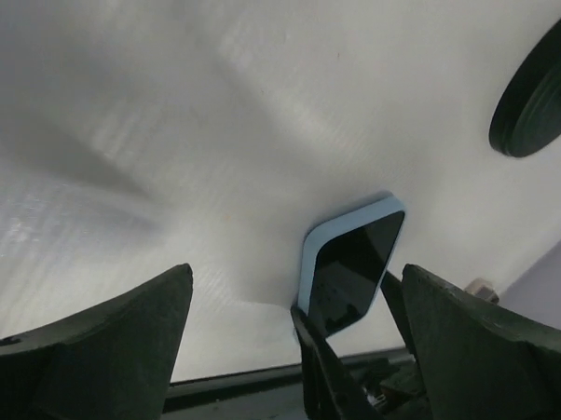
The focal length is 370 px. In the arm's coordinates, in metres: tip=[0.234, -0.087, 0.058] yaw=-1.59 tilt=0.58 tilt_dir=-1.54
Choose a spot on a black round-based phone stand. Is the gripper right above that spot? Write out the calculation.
Black round-based phone stand: at (552, 88)
Where the gripper would land: (246, 206)
Offset right in the image ~ 0.203 m
Offset up in the image ~ 0.011 m
Image right, in the arm's axes = (cos(yaw), sin(yaw)) = (cos(-1.59), sin(-1.59)) = (-0.019, -1.000)
Image up, in the arm's axes = (-sin(yaw), cos(yaw)) = (1.000, -0.019)
Move = offset right * image right + offset up * image up = 0.203 * (-0.019, -1.000) + 0.011 * (1.000, -0.019) = (0.007, -0.203) m
New position = tip + move = (0.234, -0.087) + (0.007, -0.203) = (0.241, -0.290) m
Distance to move = sqrt(0.007**2 + (-0.203)**2) = 0.203 m
Lined up (within 0.02 m)? 0.203 >= 0.02, so no
